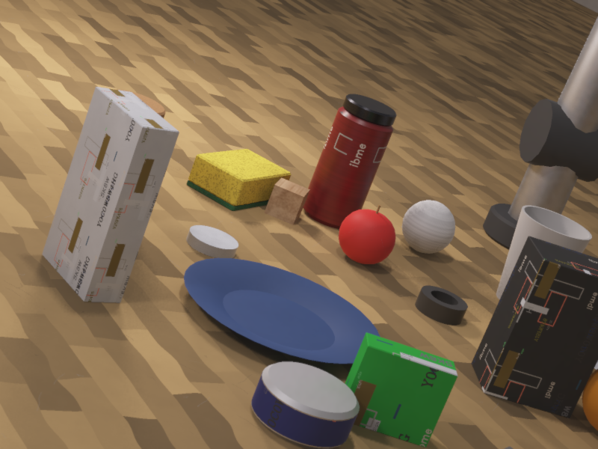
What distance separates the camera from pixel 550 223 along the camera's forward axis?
1.585 metres

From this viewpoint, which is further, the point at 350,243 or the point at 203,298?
the point at 350,243

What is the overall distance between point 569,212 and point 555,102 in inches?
14.71

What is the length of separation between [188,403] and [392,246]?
0.497 meters

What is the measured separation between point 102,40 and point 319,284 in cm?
82.6

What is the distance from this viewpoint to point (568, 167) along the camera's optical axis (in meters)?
1.746

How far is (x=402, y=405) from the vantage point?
1.116m

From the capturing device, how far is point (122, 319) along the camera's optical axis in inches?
45.27

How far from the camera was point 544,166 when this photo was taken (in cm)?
175.3

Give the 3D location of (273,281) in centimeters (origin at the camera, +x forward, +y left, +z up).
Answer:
(132.9, 2.6, -5.8)

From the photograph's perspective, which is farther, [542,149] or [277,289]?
[542,149]

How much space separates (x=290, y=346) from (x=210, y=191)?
1.180 ft

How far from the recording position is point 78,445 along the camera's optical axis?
36.85 inches

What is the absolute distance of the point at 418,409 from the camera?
111.7cm

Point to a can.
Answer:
(305, 405)

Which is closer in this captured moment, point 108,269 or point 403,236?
point 108,269

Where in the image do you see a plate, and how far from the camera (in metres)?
(279, 309), 1.286 metres

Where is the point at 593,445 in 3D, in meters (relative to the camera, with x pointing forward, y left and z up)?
(1.263, -0.282, -0.212)

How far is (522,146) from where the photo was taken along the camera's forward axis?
5.854 feet
